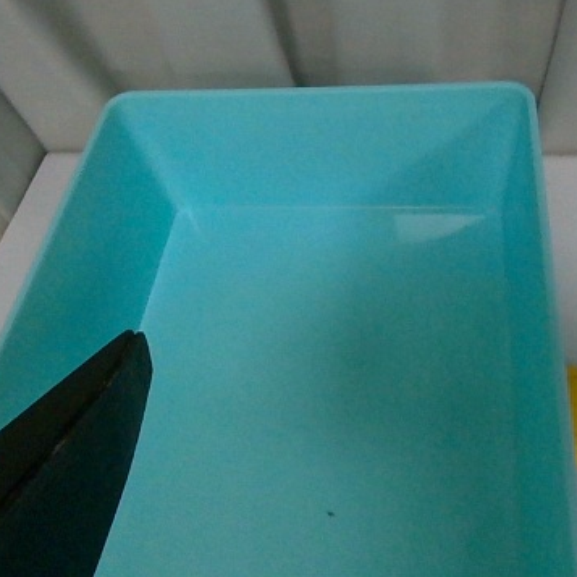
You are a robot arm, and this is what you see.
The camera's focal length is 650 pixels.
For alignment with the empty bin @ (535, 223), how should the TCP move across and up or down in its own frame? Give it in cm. Right by 8.1 centimetres, down by 8.9 centimetres.
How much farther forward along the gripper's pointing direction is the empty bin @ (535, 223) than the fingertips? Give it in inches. About 6.9 inches.
